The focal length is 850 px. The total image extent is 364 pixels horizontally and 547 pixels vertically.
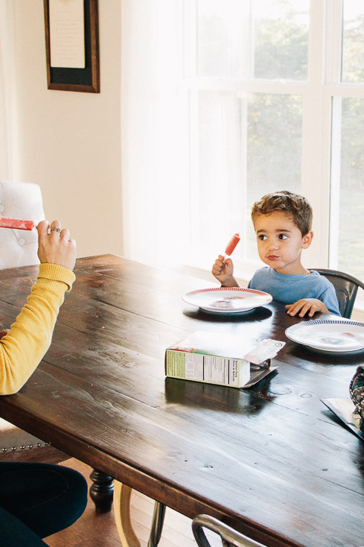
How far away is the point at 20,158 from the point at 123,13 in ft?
4.78

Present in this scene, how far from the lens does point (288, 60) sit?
3.70 metres

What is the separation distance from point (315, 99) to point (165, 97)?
84cm

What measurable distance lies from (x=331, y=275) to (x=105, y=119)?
2246 mm

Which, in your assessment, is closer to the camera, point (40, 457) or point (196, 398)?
point (196, 398)

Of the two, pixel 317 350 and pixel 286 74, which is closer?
pixel 317 350

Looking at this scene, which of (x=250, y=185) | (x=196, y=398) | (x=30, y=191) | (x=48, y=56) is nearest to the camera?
(x=196, y=398)

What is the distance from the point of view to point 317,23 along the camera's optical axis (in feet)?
11.5

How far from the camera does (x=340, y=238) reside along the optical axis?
3685 millimetres

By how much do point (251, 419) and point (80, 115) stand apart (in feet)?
11.1

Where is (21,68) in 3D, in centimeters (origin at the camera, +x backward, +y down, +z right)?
(-511, -123, -96)

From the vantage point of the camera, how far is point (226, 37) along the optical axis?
3971 mm

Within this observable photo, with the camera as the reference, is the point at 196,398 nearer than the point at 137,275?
Yes

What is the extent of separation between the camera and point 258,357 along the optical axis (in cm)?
183

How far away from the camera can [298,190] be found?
3.77m

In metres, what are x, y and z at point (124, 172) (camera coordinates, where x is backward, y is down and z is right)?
(-4.25, -0.51, -0.29)

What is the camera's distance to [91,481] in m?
2.91

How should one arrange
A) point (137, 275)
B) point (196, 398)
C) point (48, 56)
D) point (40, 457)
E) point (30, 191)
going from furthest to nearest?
point (48, 56), point (30, 191), point (137, 275), point (40, 457), point (196, 398)

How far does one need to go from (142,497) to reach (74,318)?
2.65 ft

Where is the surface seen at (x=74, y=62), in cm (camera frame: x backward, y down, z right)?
(-467, -116, -59)

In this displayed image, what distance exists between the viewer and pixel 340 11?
3444 mm

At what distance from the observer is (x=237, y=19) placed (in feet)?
12.8

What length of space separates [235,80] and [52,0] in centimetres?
142
